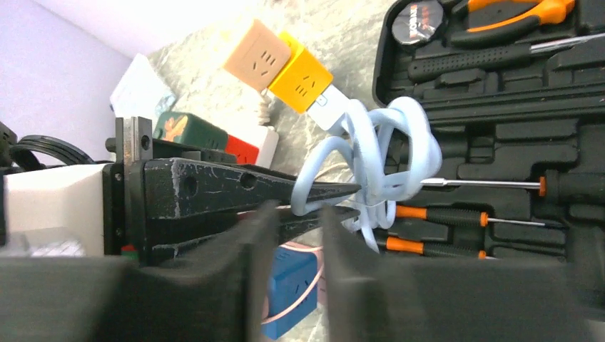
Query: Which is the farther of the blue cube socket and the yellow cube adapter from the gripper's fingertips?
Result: The yellow cube adapter.
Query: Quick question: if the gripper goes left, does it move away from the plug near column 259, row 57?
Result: Nope.
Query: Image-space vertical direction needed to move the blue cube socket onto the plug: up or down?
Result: Up.
